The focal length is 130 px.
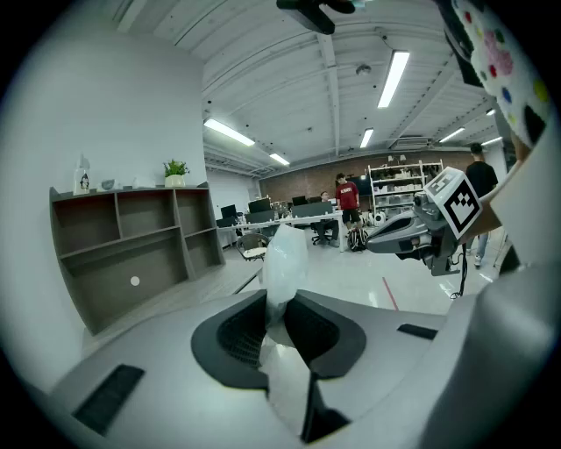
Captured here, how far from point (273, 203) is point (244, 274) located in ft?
8.396

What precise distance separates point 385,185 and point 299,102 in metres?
4.178

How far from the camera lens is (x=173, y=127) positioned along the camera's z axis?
667 mm

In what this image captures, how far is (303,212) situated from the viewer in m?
2.721

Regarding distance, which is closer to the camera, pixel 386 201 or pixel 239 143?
pixel 239 143

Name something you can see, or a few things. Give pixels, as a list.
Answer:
- bag [285, 259]

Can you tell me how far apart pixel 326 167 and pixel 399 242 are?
18.675 feet

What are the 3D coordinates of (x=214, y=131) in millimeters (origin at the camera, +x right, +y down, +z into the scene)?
(-1446, -2021, 2356)

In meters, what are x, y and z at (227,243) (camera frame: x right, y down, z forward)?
(-1.907, 0.664, 4.516)

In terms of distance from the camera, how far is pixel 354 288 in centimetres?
142.8

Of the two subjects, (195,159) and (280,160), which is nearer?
(195,159)

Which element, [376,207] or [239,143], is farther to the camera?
[376,207]

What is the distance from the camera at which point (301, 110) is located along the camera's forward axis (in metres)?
2.230

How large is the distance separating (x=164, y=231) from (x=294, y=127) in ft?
11.440

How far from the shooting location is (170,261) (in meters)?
0.663

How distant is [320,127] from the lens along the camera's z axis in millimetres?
2980

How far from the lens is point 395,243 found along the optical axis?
16.9 centimetres

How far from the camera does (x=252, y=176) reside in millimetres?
5886
